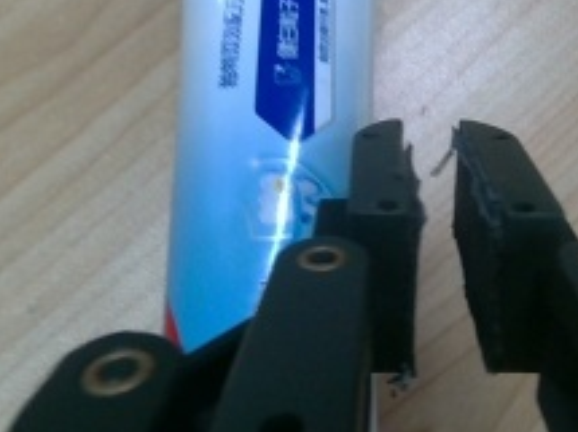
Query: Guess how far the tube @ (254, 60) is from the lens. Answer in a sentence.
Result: By my estimate, the tube @ (254, 60) is 11.5 cm from the camera.
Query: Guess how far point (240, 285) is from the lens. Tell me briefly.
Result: By my estimate, point (240, 285) is 9.8 cm from the camera.
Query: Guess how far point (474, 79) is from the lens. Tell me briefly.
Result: By my estimate, point (474, 79) is 14.0 cm from the camera.
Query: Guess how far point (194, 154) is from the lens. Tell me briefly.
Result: By my estimate, point (194, 154) is 11.7 cm from the camera.
